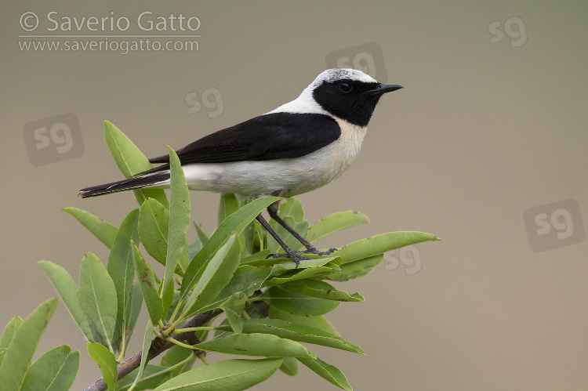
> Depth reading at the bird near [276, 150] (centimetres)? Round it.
41
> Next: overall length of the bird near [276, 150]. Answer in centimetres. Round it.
16
